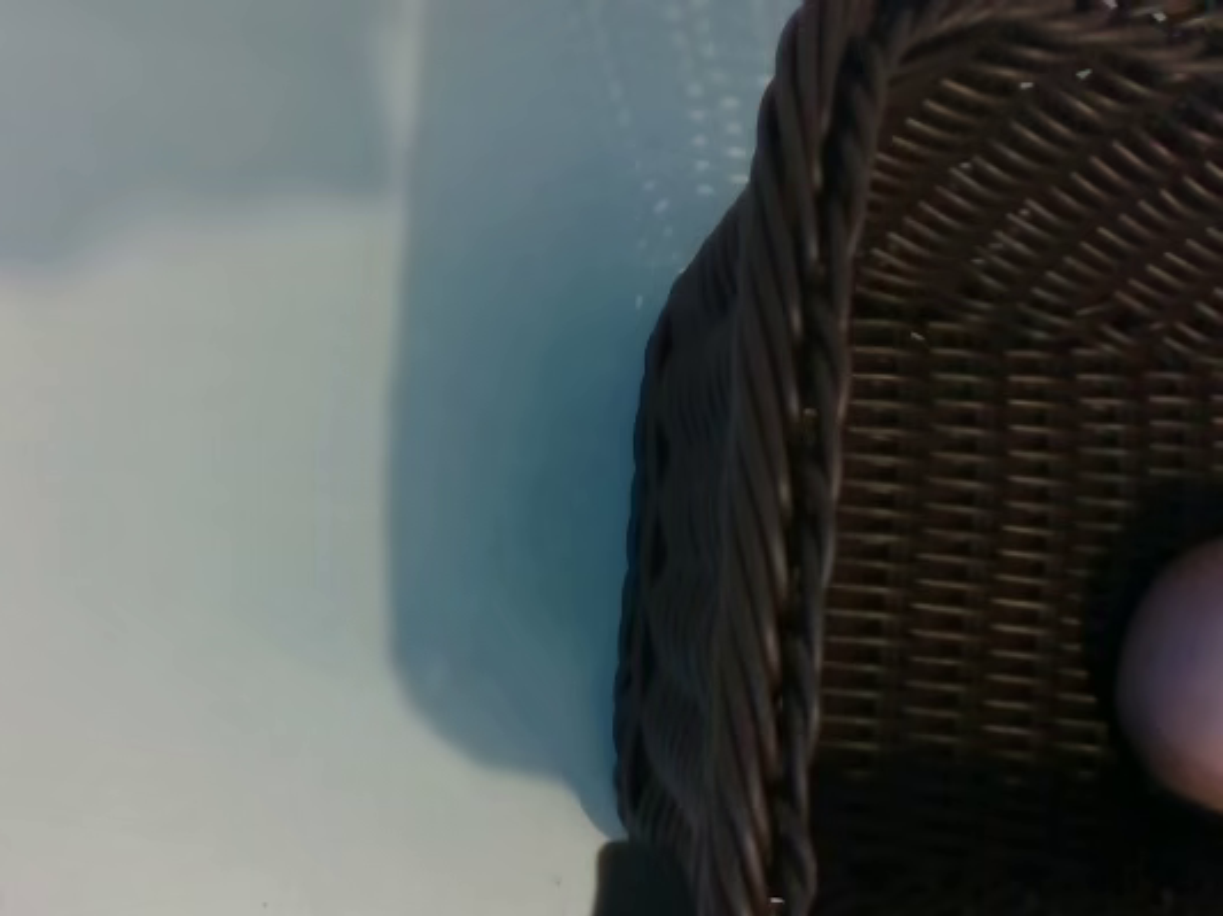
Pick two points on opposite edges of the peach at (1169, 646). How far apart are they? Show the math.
True size: about 5.7 cm
Edge pixels: (1169, 565), (1169, 790)
Apparent size = 790 - 565 = 225 px
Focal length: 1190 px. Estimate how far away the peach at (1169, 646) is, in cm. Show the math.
Depth = focal length * true size / apparent size = 1190 * 5.7 / 225 = 30.1 cm
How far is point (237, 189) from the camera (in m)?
0.252
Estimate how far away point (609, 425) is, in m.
0.285
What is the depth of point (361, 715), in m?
0.261
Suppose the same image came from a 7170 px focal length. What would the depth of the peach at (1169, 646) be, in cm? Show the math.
Depth = focal length * true size / apparent size = 7170 * 5.7 / 225 = 181.6 cm
